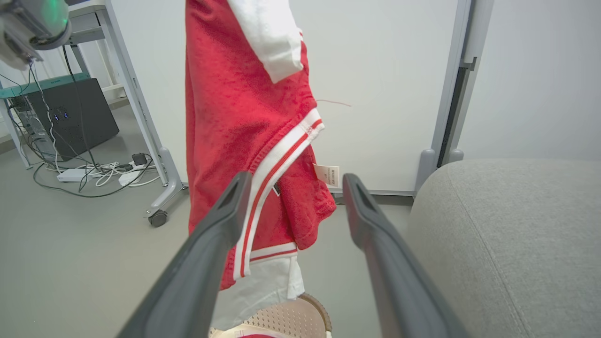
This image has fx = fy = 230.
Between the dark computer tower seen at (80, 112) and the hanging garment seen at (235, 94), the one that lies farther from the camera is the dark computer tower.
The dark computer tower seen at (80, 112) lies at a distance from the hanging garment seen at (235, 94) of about 2081 millimetres.
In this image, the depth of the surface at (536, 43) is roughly 513 millimetres.
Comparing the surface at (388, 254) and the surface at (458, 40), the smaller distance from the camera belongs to the surface at (388, 254).
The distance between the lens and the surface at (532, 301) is 204 millimetres.
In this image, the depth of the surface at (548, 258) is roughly 228 millimetres.
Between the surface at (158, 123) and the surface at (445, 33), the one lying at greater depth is the surface at (158, 123).
